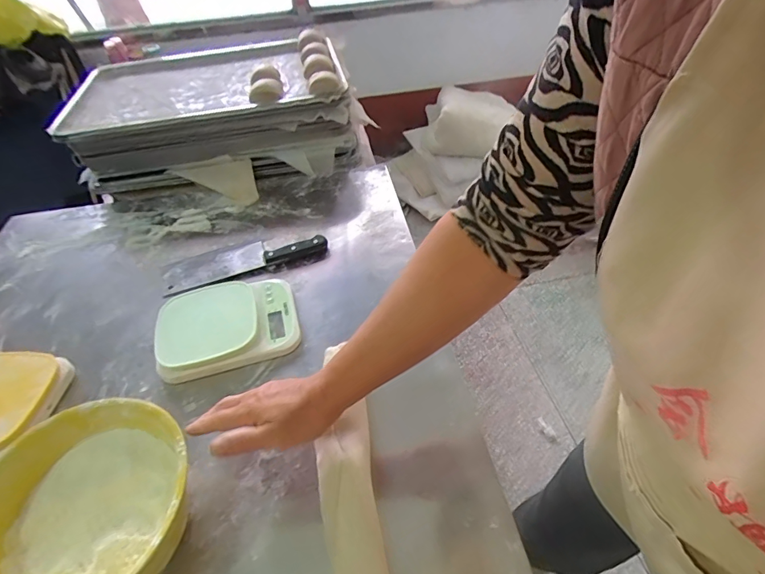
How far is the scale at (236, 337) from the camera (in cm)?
63.9
